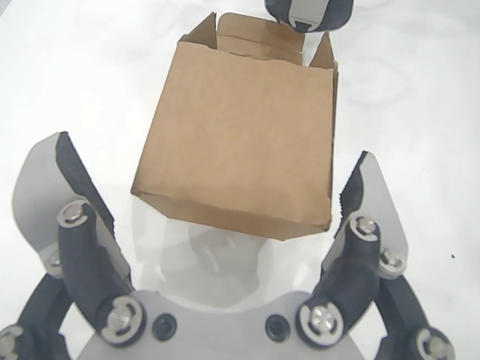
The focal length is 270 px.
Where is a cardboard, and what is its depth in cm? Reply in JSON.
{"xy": [239, 149], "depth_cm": 11.0}
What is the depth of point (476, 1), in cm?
27.7
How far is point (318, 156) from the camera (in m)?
0.113
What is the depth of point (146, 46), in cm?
23.6
